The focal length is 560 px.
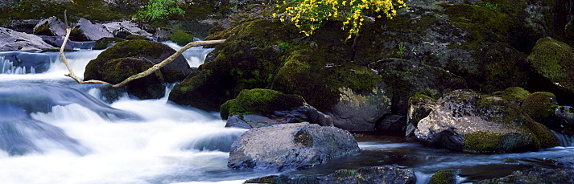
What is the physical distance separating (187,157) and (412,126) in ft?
12.1

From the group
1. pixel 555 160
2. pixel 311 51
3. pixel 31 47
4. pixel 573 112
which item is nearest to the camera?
pixel 555 160

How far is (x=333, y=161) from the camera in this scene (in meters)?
7.38

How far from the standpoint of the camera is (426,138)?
27.8 feet

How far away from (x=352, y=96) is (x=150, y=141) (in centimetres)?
360

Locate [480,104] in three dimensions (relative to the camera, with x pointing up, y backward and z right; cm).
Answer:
(-20, -839, 294)

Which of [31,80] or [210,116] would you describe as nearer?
[210,116]

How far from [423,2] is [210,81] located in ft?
16.2

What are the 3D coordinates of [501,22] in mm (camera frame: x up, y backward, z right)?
(1475, -11586, 4512)

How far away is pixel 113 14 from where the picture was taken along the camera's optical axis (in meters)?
22.5

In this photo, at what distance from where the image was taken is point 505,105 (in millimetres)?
8260

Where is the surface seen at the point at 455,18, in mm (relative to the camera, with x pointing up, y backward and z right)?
(1558, -11607, 3541)

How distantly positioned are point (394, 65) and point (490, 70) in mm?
1892

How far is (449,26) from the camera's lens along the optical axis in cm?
1137

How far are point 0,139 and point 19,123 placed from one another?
2.00ft

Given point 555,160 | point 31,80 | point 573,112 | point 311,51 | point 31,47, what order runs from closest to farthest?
point 555,160 < point 573,112 < point 311,51 < point 31,80 < point 31,47

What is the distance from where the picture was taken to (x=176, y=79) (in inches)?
505

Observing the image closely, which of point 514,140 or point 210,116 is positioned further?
point 210,116

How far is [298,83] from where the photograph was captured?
34.2 ft

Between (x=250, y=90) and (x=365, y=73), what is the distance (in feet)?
7.19

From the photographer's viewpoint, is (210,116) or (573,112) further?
(210,116)

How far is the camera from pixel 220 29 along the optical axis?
66.2 ft

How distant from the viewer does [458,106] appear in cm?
849
